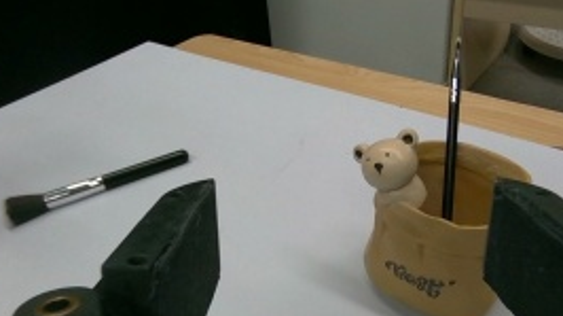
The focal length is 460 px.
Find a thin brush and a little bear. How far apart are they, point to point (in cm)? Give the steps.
Thin brush: at (26, 206), depth ≈ 35.7 cm
Little bear: at (388, 158), depth ≈ 21.7 cm
Offset in the image plane ≈ 26.1 cm
Depth offset = 35.7 - 21.7 = 14.0 cm
Distance = sqrt(offset in the image plane^2 + depth offset^2) = sqrt(26.1^2 + 14.0^2) = 29.6 cm
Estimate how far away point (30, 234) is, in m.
0.35
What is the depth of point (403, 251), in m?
0.24
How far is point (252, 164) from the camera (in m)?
0.40
